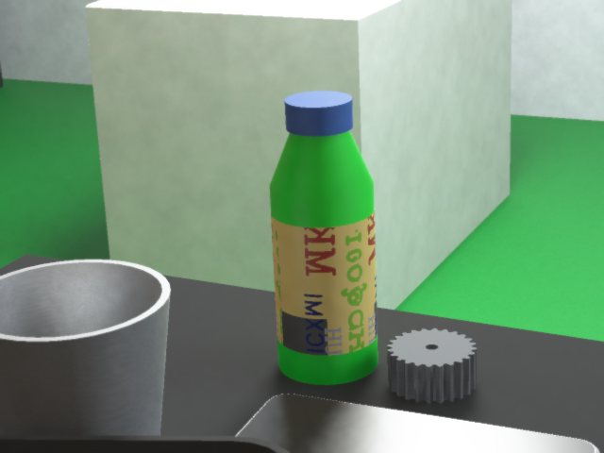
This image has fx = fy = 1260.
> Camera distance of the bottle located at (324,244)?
0.6 m
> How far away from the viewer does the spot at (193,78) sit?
2.1 m
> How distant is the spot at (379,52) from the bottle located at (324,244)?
1.5 m
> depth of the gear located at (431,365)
0.6 m
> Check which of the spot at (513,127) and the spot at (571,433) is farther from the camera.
the spot at (513,127)
